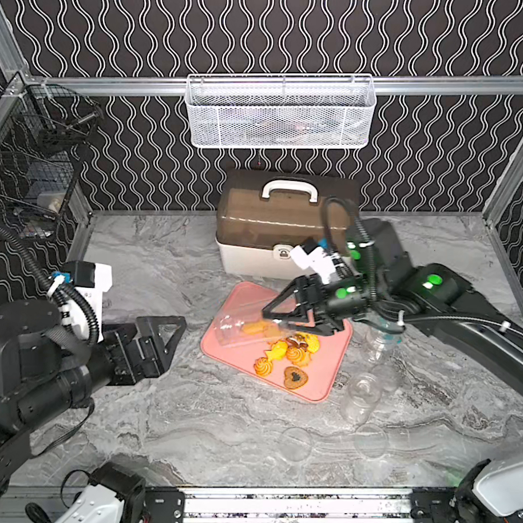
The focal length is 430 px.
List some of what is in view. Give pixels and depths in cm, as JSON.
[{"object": "brown heart cookie", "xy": [293, 377], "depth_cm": 90.9}, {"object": "clear cookie jar", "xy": [363, 392], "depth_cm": 89.8}]
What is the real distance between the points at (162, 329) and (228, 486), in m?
0.371
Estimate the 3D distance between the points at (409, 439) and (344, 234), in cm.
50.1
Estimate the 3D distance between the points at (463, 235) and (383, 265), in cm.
74.9
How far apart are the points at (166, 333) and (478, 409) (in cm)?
69.4
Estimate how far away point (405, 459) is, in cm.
81.8
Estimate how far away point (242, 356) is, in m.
0.938
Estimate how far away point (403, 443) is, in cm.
83.7
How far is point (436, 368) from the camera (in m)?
0.934
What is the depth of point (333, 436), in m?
0.844
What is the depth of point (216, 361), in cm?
93.6
